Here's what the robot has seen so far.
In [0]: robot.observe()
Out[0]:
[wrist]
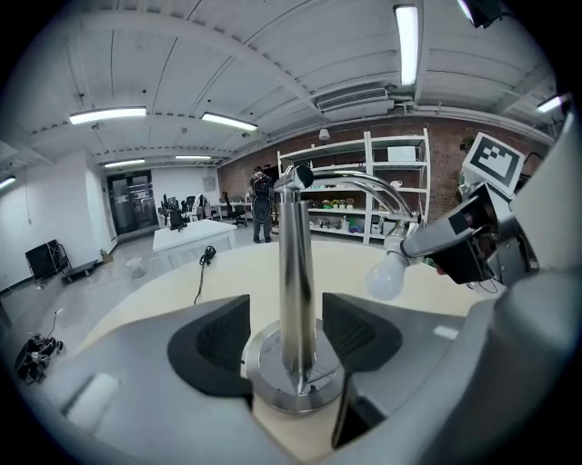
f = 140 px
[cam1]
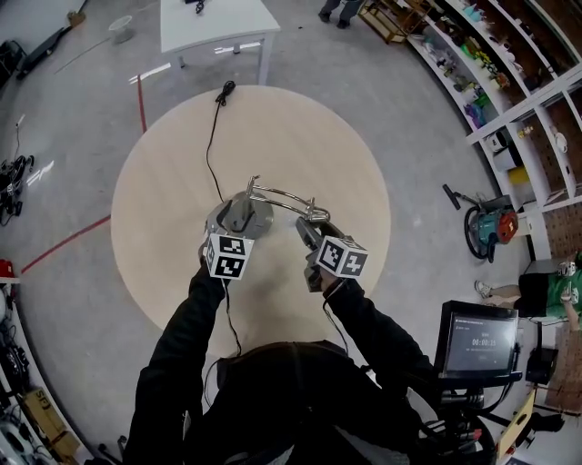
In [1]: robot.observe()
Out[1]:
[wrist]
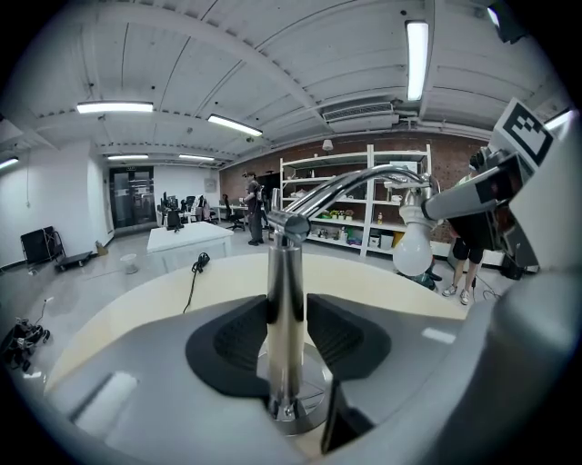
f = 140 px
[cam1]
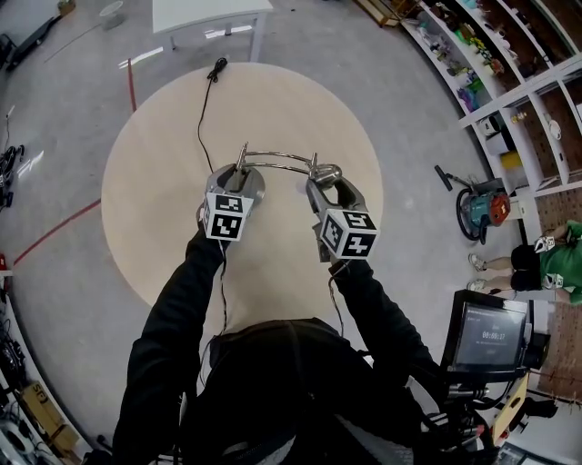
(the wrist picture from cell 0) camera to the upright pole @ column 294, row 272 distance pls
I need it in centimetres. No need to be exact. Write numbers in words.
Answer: Ten centimetres
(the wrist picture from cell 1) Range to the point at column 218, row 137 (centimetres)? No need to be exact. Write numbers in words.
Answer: Three hundred thirty-seven centimetres
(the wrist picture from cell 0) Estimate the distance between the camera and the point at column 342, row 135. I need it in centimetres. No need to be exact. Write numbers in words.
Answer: Two hundred sixty-four centimetres
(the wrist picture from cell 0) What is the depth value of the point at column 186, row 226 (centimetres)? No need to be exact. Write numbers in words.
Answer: One hundred eighteen centimetres
